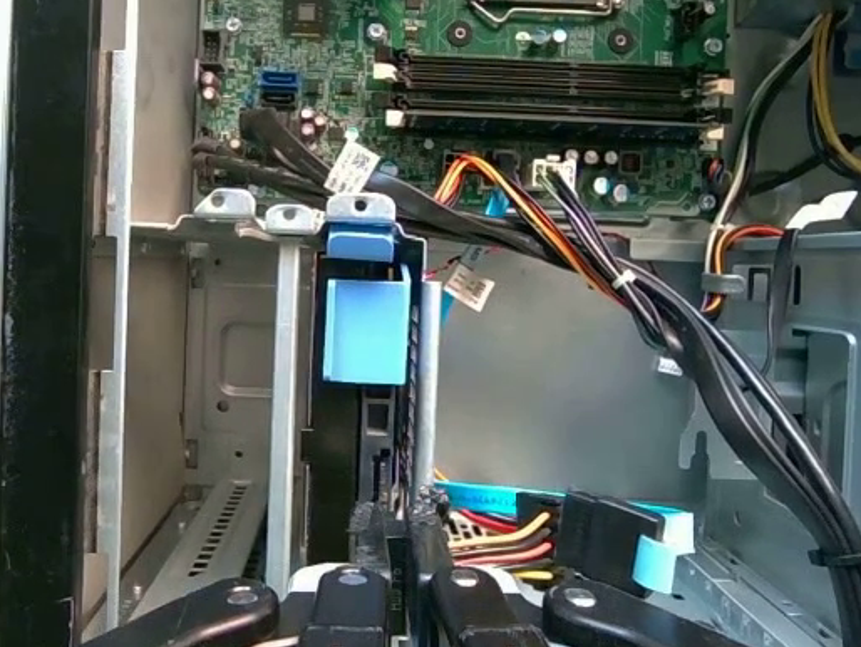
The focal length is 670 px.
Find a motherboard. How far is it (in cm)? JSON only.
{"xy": [525, 14], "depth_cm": 30.4}
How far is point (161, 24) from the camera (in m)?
0.252
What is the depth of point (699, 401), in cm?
26.2
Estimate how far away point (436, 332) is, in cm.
18.0
